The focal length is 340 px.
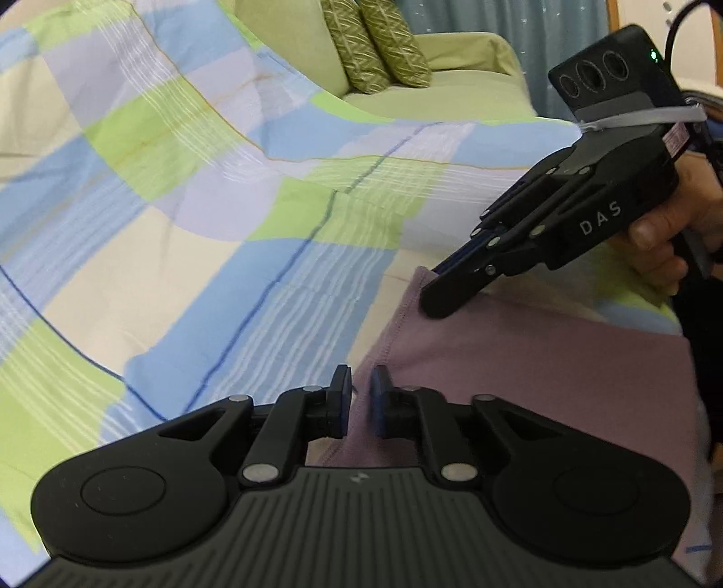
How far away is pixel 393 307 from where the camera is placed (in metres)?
0.207

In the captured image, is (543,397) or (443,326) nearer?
(543,397)

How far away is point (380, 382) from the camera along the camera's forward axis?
4.97 inches

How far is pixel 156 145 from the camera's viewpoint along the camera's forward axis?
338 mm

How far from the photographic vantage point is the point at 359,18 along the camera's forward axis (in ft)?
2.508

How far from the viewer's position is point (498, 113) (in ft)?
1.997

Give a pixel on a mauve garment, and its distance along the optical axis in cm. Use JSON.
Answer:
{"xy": [542, 362], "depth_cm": 15.0}

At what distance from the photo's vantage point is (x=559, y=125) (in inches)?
14.52

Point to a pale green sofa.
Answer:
(452, 81)

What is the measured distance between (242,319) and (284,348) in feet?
0.153

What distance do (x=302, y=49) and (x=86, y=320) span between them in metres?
0.768

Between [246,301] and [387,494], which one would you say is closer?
[387,494]

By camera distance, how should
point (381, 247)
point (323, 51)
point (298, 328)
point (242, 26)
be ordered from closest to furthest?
point (298, 328) → point (381, 247) → point (242, 26) → point (323, 51)

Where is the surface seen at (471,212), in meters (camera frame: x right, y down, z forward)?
(0.091, -0.069, 0.264)

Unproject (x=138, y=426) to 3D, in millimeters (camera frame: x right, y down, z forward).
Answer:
(-139, 81, 165)

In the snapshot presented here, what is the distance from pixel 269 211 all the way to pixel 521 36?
1479 mm

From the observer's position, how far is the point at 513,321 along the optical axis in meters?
0.170

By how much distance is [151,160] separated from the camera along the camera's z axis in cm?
33.2

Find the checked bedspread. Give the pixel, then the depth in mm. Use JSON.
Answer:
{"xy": [225, 271], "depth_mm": 276}

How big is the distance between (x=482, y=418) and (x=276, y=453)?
5.2 cm
